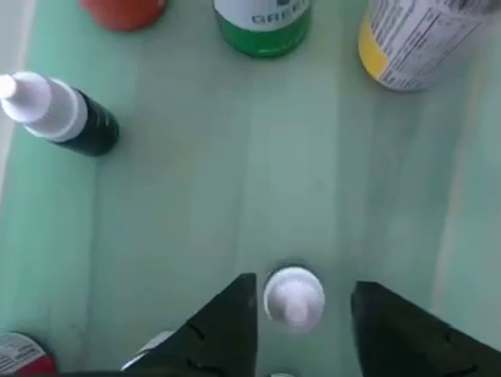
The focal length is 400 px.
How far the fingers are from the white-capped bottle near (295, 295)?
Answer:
1.0 cm
